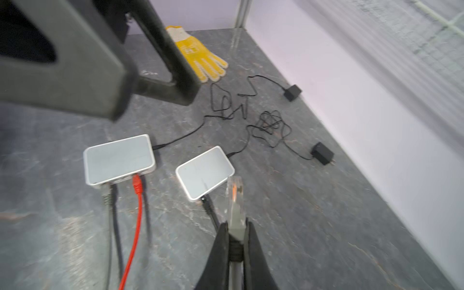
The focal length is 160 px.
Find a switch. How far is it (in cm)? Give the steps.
Location: (204, 173)
Edge pixels: (181, 186), (229, 160)
Size in pixels = √((229 - 181)² + (186 - 160)²) = 55 px
True size ≈ 10.7 cm
Distance from the camera = focal length · true size / size in pixels = 160 · 10.7 / 55 = 31.1 cm
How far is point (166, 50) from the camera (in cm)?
8.7
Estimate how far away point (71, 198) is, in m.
0.270
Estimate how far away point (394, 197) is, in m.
0.449
